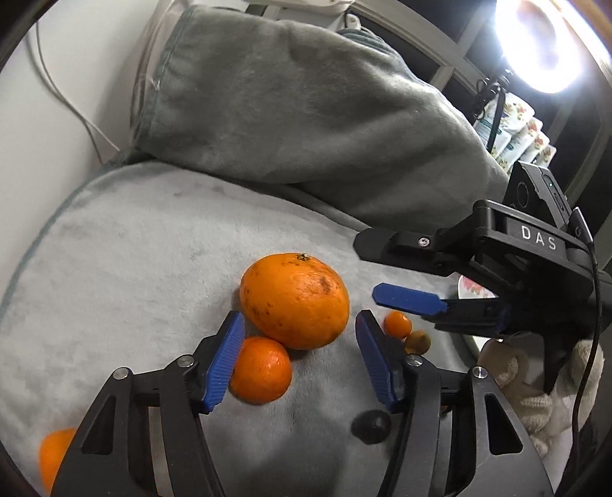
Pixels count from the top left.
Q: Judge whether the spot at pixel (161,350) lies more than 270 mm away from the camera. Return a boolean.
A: false
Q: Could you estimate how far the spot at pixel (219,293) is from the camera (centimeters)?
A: about 16.3 cm
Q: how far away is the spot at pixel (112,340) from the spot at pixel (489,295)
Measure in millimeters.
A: about 481 mm
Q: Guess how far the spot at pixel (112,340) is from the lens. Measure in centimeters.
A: about 10.3 cm
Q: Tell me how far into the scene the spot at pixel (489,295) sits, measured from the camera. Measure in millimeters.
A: about 304 mm
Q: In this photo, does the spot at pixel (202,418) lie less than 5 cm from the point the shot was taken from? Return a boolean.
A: false
